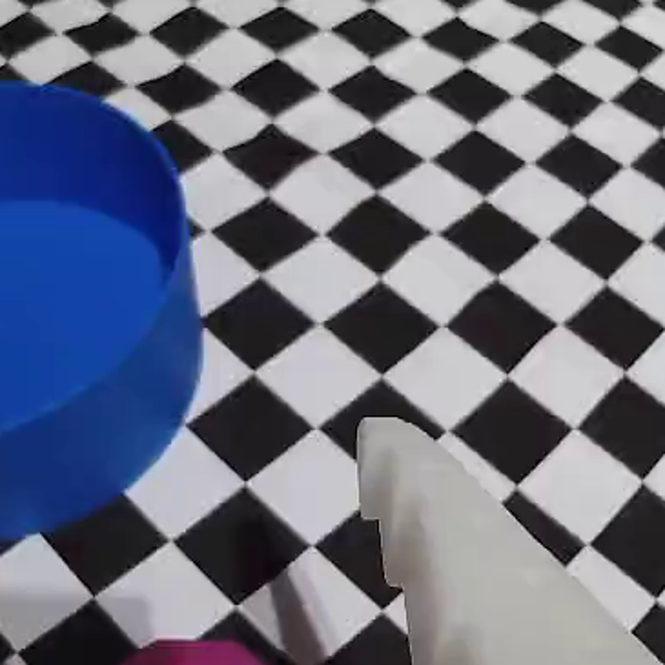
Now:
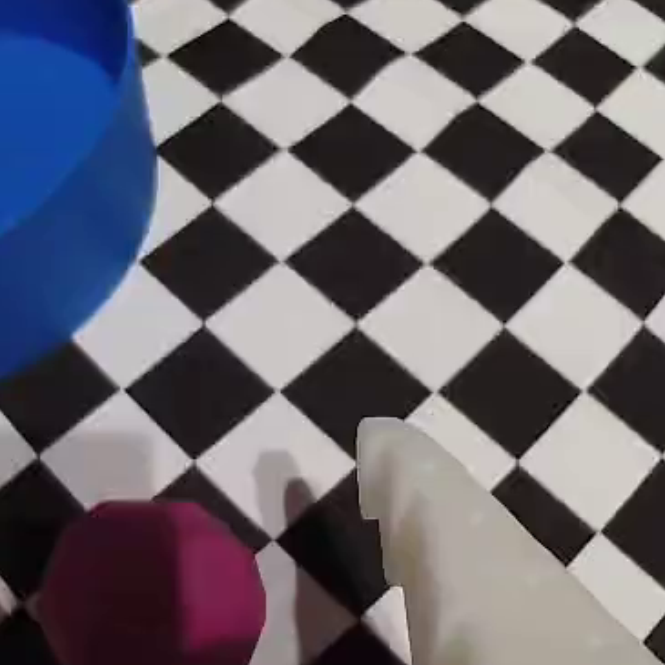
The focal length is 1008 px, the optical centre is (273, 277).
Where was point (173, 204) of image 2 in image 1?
[217, 373]
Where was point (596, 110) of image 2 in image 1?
[606, 284]
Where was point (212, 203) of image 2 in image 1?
[253, 372]
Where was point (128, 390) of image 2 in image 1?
[177, 542]
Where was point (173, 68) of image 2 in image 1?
[217, 242]
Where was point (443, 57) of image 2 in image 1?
[466, 236]
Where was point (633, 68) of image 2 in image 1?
[641, 242]
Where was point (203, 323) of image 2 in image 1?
[245, 483]
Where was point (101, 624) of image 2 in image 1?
out of view
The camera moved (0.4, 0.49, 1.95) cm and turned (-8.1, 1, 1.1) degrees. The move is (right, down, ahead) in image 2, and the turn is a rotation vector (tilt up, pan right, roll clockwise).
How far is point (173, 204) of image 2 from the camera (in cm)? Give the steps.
In image 1: (217, 373)
Lens distortion: small
Without the rotation = (217, 373) rotated by (8.1, -1, -1.1) degrees = (200, 231)
Shift in x = 200 − 173 = 27 px
Pixels from centre = 200 − 273 = -73 px
Depth = (focal length × move right − pixels from centre × move ahead) ÷ shift = (1008 × 0.4 − (-73) × 1.95) ÷ 27 = (403.2 − (-142.35)) ÷ 27 = 545.55 ÷ 27 = 20.2 cm
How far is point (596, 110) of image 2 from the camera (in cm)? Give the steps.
In image 1: (606, 284)
Lens distortion: too large to triangulate
Depth ≈ 21.4 cm
